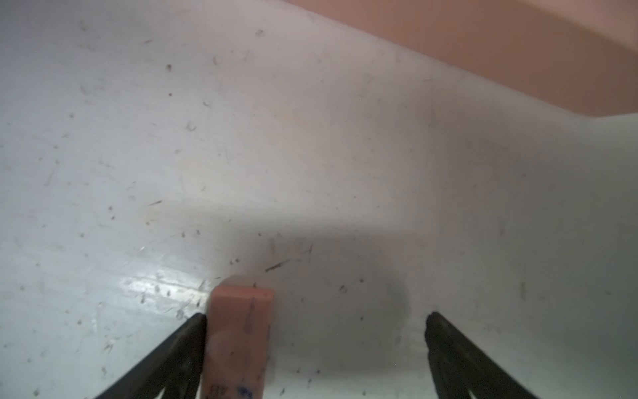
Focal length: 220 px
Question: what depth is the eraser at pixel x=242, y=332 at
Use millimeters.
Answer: 88 millimeters

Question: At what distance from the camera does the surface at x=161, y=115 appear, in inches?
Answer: 3.6 inches

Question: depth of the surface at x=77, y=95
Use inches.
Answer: 3.5 inches

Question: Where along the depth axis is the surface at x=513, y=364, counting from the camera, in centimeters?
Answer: 11.1 centimeters

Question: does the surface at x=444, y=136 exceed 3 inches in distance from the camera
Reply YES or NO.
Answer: YES

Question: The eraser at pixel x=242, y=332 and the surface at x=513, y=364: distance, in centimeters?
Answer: 13.3 centimeters

